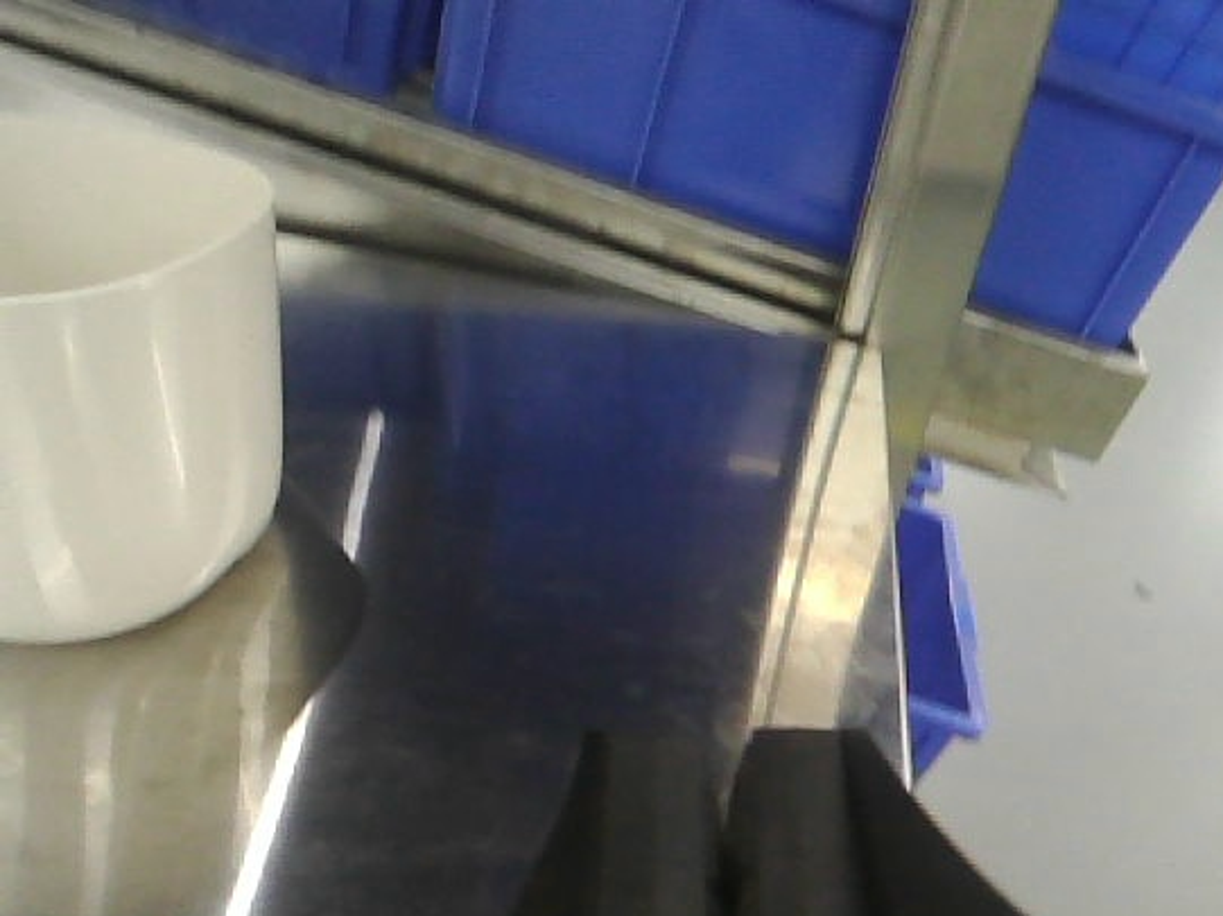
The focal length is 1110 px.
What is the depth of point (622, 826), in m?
0.09
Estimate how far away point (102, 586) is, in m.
0.32
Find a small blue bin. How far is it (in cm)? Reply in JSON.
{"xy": [1122, 157], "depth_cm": 62.1}
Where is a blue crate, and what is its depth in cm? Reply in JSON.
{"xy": [735, 111], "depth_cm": 61.3}
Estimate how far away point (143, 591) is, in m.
0.33
